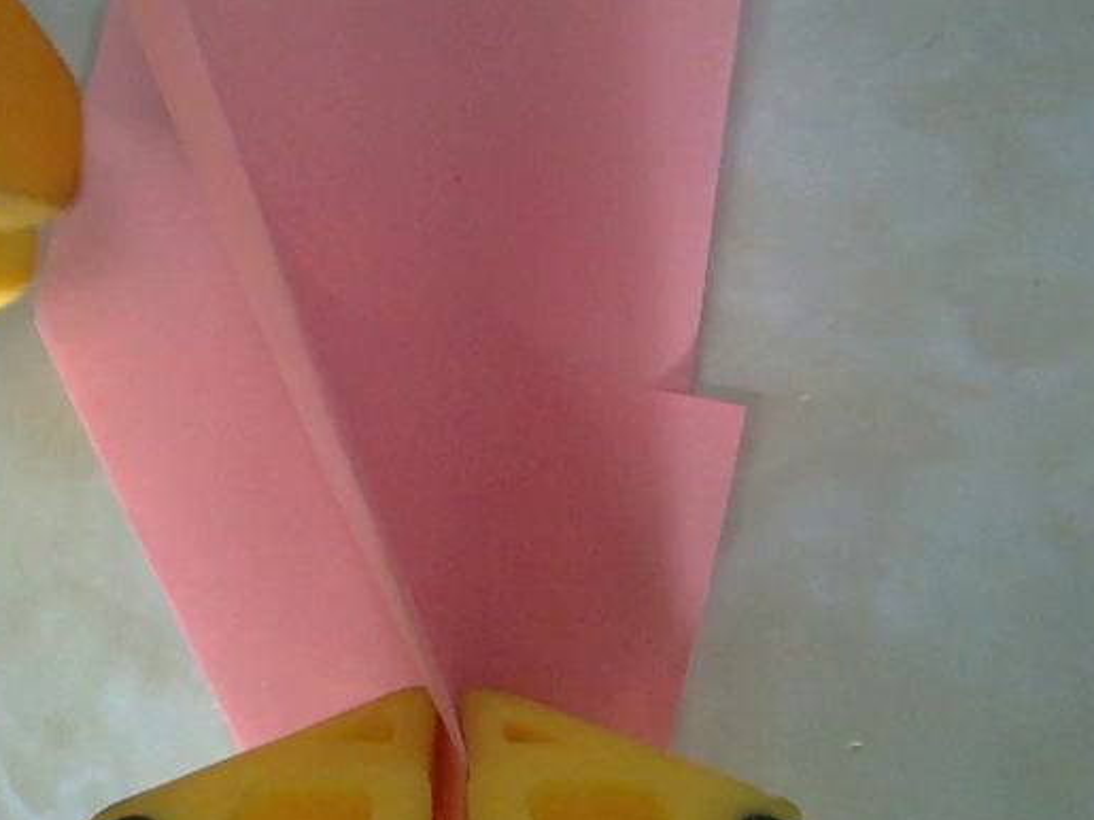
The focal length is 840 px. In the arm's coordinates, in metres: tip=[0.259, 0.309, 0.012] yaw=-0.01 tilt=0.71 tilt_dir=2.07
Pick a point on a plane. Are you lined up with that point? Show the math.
Plane: pixel (489, 217)
Where the gripper would land if lowered straight down: (465, 724)
Gap right in the picture ≈ 0.004 m
Gap up in the picture ≈ 0.059 m
Picture right, in the arm's axes = (cos(yaw), sin(yaw)) = (cos(-0.01), sin(-0.01)) = (1.000, -0.010)
Picture up, in the arm's axes = (-sin(yaw), cos(yaw)) = (0.010, 1.000)
Move = gap right * picture right + gap up * picture up = 0.004 * (1.000, -0.010) + 0.059 * (0.010, 1.000) = (0.005, 0.059) m
Target = tip + move = (0.259, 0.309) + (0.005, 0.059) = (0.264, 0.368) m
Distance to move = sqrt(0.005^2 + 0.059^2) = 0.059 m
Lined up (within 0.02 m)? 0.059 >= 0.02, so no
